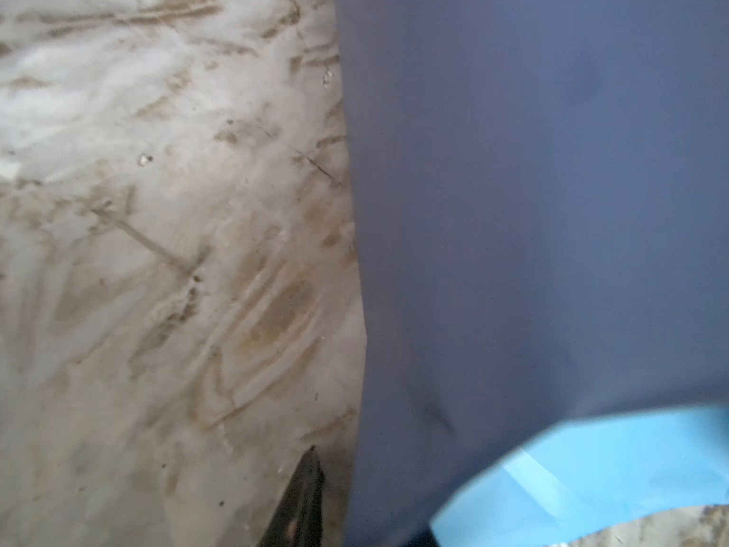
**Question:** Compute the depth of pixel (157,162) in camera coordinates.
**Answer:** 0.098m

**Question:** distance from pixel (415,520) to pixel (225,444)?
**Answer:** 0.059m

**Question:** Along the viewing direction, how far away is pixel (225,444)?
**Answer:** 0.091m

**Question:** what depth is pixel (200,486) at
**Answer:** 0.088m

**Question:** Quick one: depth of pixel (86,99)?
**Answer:** 0.096m

